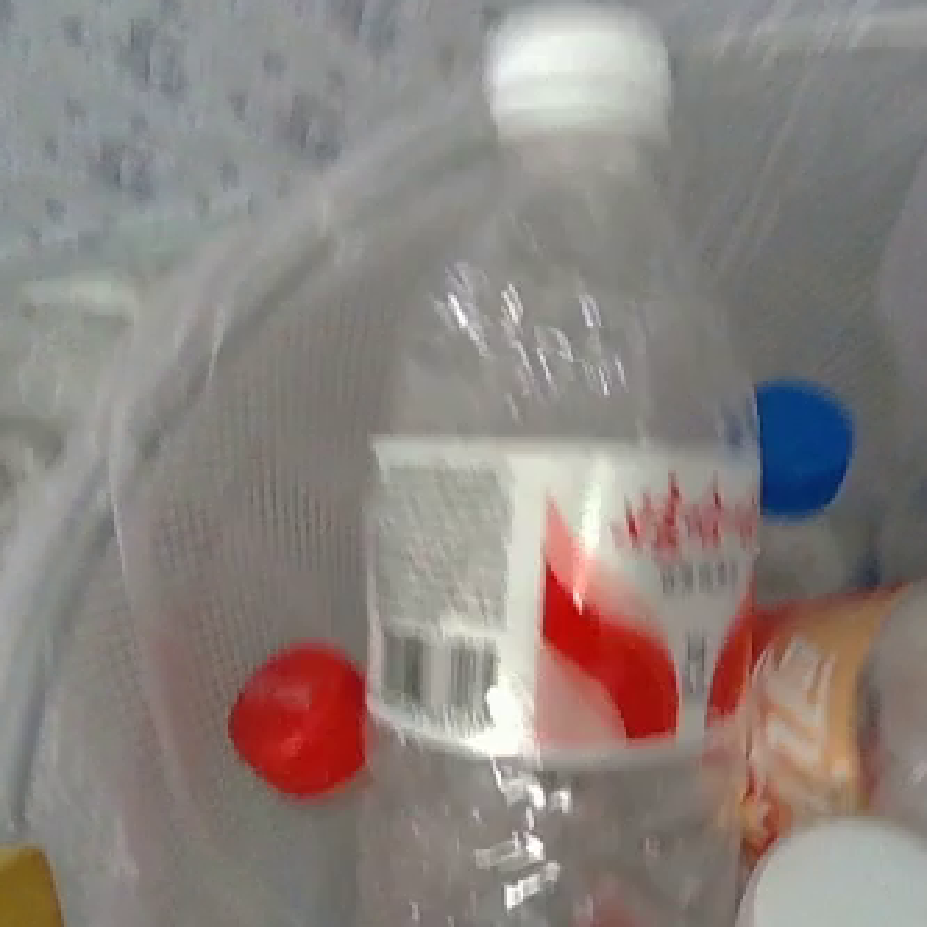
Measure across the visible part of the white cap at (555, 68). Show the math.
True size ≈ 3.4 cm
Edges: (485, 67), (669, 70)
Apparent size = √((669 − 485)² + (70 − 67)²) = 184 px
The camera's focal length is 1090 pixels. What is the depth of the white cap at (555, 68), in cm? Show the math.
Distance from the camera = focal length × true size ÷ apparent size = 1090 × 3.4 ÷ 184 = 20.1 cm
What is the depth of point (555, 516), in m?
0.164
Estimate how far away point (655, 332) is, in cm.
17.7
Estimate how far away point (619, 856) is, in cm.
16.4
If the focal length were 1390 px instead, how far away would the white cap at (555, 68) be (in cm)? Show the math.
Distance from the camera = focal length × true size ÷ apparent size = 1390 × 3.4 ÷ 184 = 25.7 cm
